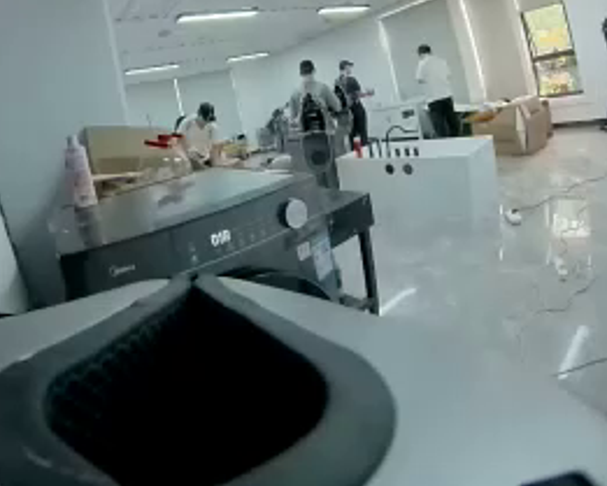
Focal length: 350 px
If you measured straight from point (70, 12) to point (426, 3) with a ruler, what would you get?
Options: 2.42 meters | 3.41 meters | 1.72 meters | 4.80 meters
4.80 meters
what is distance of point (70, 12) to the camera
Options: 1.39 meters | 2.75 meters
1.39 meters
Could you estimate how far point (440, 40) is from the camera?
Options: 4.46 meters | 2.37 meters
4.46 meters
From the camera's point of view, how much farther is point (426, 3) than point (256, 205)?
Options: 6.91 meters | 1.85 meters | 3.58 meters | 13.37 meters
3.58 meters
In this picture, how far from the camera is point (375, 63)?
Options: 4.55 meters | 8.07 meters
4.55 meters
the depth at point (22, 1)?
Options: 2.36 meters | 1.16 meters
1.16 meters
distance point (22, 1) and point (256, 205)
Options: 1.84 meters | 3.91 meters | 5.71 meters | 2.68 meters
1.84 meters
Estimate the camera's range to point (152, 84).
Options: 8.81 meters | 4.63 meters | 1.28 meters | 2.43 meters
4.63 meters
